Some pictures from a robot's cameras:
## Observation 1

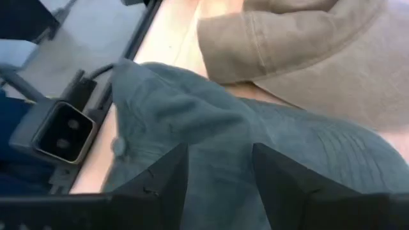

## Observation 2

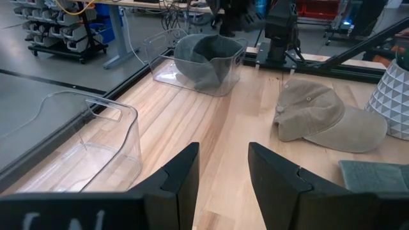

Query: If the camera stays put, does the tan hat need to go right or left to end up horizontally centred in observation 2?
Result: Left
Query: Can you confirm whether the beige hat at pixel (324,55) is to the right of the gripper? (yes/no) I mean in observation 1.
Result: Yes
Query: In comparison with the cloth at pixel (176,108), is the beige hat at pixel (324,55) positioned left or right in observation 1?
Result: Right
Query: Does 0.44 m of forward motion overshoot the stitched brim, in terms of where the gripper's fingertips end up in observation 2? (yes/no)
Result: Yes
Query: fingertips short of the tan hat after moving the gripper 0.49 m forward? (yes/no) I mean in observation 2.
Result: No
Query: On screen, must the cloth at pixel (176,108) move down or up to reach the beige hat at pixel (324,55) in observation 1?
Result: Up
